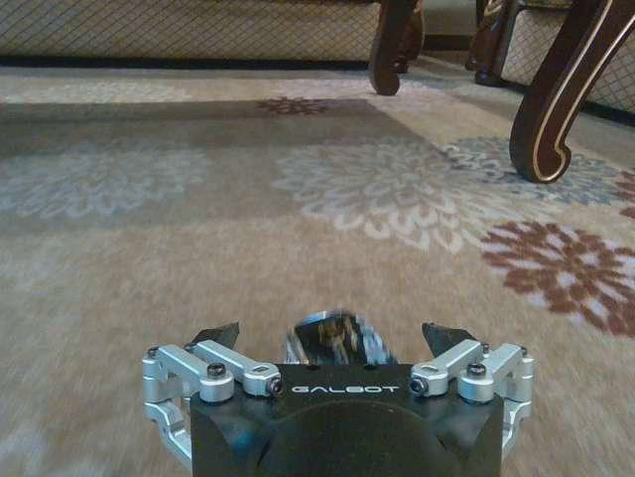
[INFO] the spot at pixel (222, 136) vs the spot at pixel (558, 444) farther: spot at pixel (222, 136)
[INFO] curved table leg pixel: (556, 109)
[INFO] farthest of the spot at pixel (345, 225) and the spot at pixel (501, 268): spot at pixel (345, 225)
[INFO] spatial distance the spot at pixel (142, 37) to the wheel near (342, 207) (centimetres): no wheel visible
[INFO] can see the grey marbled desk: no
